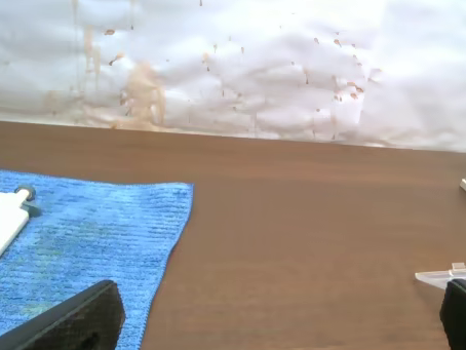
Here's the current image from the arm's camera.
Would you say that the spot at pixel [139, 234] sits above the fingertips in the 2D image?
Yes
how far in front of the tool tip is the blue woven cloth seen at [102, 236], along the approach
Approximately 20.1 centimeters
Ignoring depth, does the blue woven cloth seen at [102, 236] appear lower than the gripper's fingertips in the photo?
No
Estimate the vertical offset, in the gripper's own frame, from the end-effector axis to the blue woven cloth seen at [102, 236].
13.6 centimeters down
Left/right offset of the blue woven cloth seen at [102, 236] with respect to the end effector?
19.4 centimeters to the left
